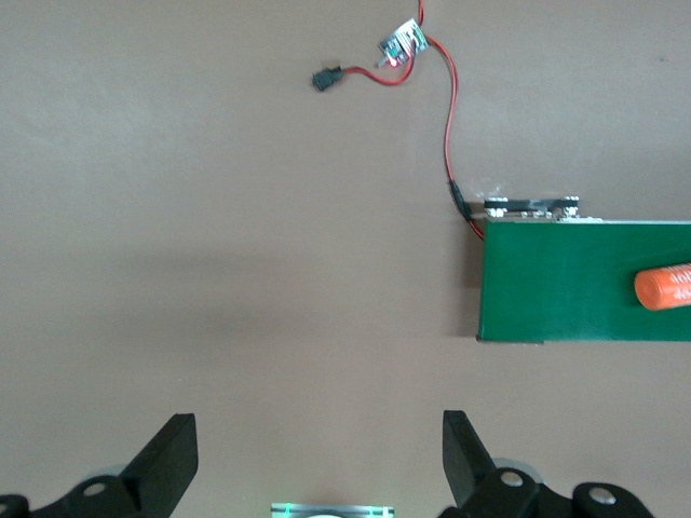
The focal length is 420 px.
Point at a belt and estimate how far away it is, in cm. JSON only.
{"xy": [571, 281], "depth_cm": 50.1}
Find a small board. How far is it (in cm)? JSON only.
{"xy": [402, 49], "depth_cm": 51.1}
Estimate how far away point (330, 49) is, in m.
0.519
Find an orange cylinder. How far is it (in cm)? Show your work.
Position in the image: (664, 288)
Opposite edges: (661, 268), (666, 308)
Size in the image = √((666 - 661)² + (308 - 268)²) = 40 px
Actual size ≈ 4.7 cm
Depth = focal length × actual size / size in the image = 420 × 4.7 / 40 = 49.4 cm
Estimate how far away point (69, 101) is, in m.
0.539
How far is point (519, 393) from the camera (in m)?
0.610
